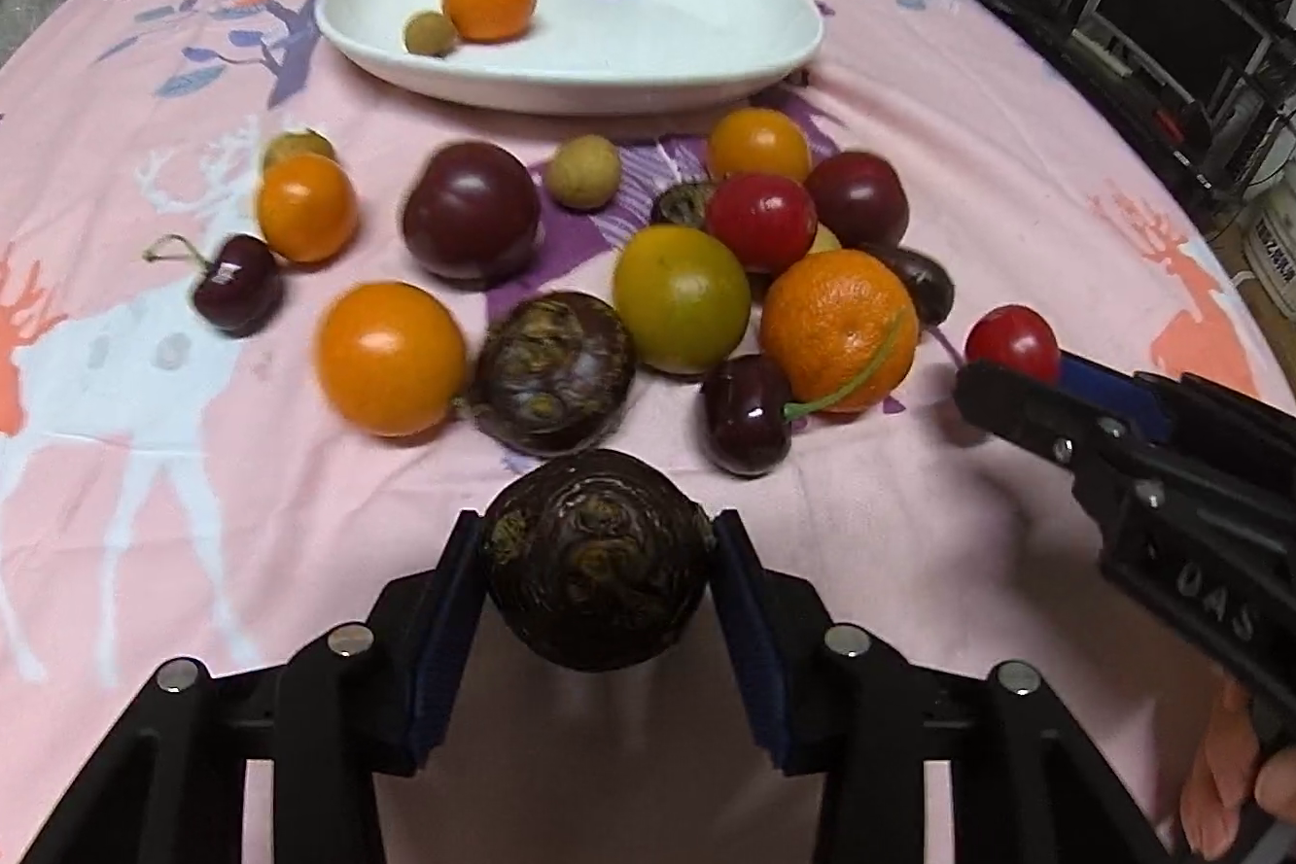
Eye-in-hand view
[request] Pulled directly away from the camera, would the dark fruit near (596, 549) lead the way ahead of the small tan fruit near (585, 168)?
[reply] no
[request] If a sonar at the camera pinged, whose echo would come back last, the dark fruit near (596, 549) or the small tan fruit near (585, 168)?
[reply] the small tan fruit
